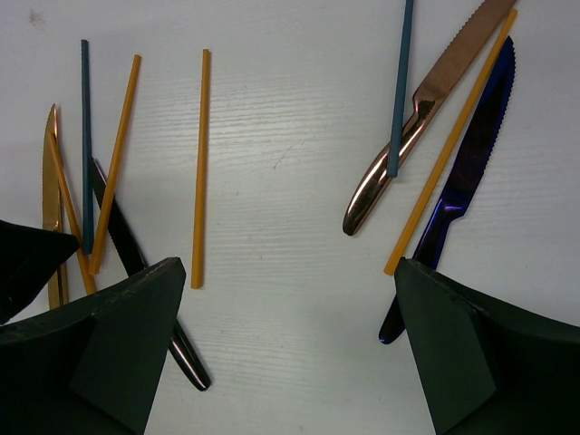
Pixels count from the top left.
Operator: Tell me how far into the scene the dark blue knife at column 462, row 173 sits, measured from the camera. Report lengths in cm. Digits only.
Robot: 23.0
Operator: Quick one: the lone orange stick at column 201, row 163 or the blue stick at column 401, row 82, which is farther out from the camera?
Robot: lone orange stick
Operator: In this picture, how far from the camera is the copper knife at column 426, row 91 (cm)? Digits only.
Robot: 23.4
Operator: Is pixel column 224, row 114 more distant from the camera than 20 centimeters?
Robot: yep
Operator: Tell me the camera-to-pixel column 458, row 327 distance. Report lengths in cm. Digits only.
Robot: 9.2
